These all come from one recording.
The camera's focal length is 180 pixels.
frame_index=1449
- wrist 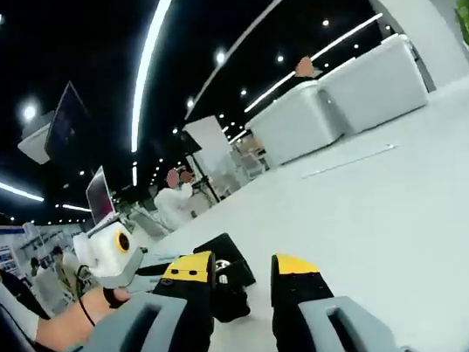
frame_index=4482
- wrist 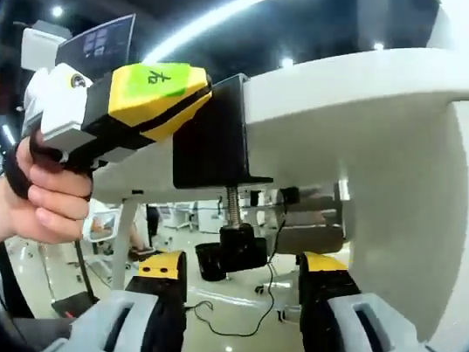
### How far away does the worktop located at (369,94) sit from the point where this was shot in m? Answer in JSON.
{"estimate_m": 0.055}

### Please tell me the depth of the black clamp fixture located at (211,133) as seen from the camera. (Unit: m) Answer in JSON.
{"estimate_m": 0.092}

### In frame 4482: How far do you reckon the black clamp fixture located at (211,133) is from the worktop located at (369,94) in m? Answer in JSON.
{"estimate_m": 0.076}

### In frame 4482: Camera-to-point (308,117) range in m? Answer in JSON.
{"estimate_m": 0.074}

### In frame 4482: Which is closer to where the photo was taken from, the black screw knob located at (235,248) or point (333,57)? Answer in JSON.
{"estimate": "point (333,57)"}

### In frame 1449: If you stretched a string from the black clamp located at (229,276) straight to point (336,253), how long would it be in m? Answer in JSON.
{"estimate_m": 0.103}

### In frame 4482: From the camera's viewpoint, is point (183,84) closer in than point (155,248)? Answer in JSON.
{"estimate": true}

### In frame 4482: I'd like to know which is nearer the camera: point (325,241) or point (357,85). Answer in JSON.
{"estimate": "point (357,85)"}

